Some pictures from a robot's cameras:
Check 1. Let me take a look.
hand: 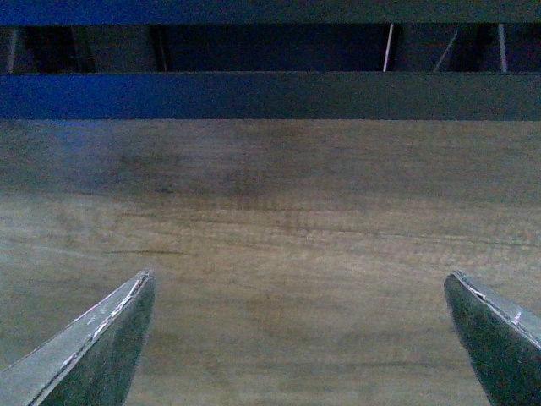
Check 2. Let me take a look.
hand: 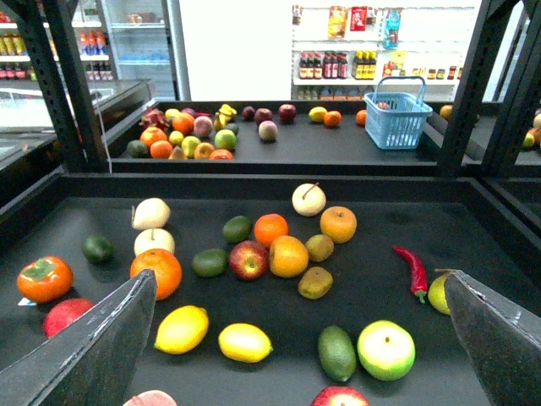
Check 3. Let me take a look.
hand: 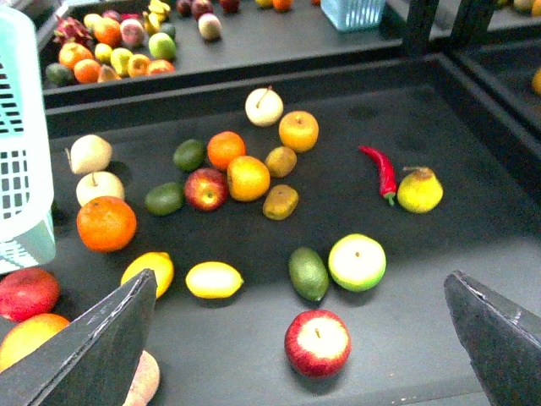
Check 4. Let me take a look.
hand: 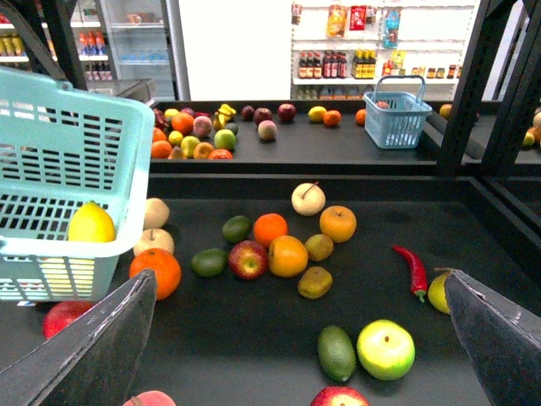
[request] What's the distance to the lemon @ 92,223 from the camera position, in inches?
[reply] ~19.7in.
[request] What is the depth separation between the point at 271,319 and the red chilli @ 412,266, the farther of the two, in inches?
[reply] ~3.6in.
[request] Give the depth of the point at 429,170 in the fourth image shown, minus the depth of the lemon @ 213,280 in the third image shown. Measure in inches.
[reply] 19.8in.
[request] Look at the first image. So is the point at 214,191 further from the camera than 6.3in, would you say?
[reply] Yes.
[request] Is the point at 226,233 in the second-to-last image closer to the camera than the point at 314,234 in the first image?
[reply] No.
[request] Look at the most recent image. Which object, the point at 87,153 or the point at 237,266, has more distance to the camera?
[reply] The point at 237,266.
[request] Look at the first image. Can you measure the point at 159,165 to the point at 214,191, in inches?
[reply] ~1.8in.
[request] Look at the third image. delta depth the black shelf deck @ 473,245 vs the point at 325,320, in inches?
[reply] ~5.5in.
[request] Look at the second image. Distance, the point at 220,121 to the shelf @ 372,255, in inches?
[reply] ~43.2in.
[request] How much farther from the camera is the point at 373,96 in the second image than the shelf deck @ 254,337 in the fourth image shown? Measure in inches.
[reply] 38.6in.
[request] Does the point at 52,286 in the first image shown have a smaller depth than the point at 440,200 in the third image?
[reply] Yes.
